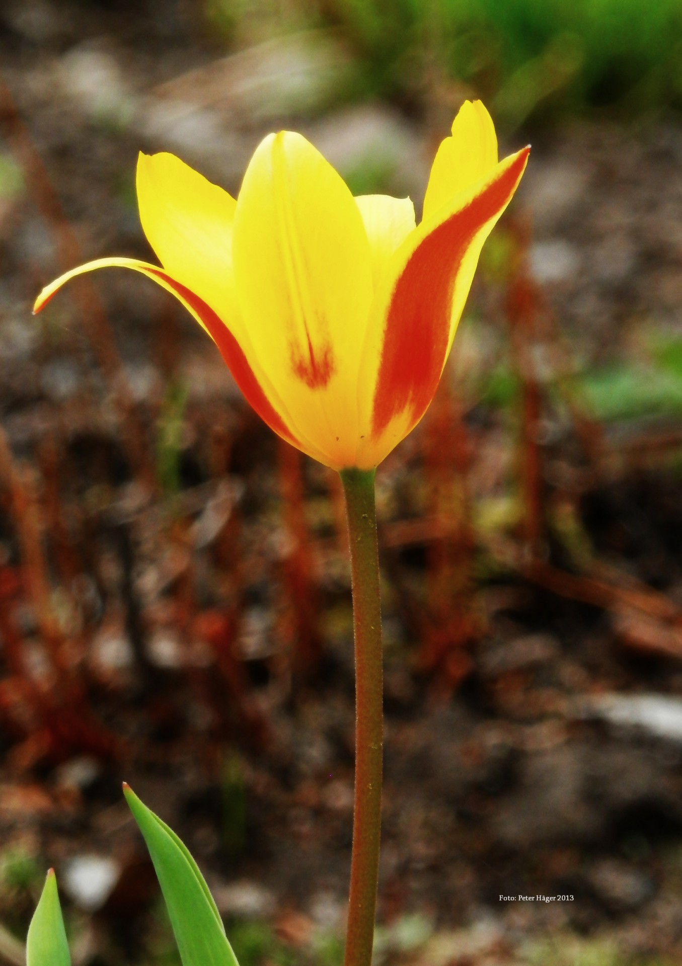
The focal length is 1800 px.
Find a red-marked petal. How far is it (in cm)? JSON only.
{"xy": [433, 302], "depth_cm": 26.8}
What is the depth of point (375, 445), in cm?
27.1
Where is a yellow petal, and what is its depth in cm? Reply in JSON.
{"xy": [305, 288], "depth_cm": 26.4}
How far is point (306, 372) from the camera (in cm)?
26.7
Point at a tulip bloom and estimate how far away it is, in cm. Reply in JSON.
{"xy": [324, 279], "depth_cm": 26.5}
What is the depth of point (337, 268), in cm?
26.4
